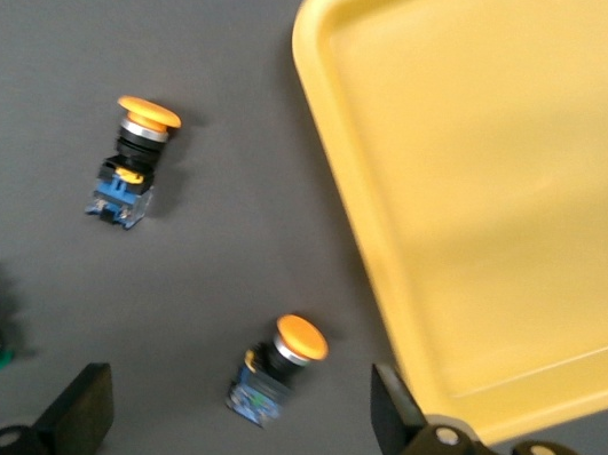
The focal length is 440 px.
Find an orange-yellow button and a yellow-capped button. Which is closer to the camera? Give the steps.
Orange-yellow button: pixel (300, 336), depth ≈ 30.8 cm
Yellow-capped button: pixel (145, 113), depth ≈ 26.3 cm
Comparison: 26.3 < 30.8
Closer to the camera: yellow-capped button
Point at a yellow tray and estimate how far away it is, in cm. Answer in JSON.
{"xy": [460, 68], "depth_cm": 28.2}
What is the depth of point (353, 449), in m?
0.358
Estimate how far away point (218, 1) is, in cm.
27.4
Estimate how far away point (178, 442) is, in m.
0.357
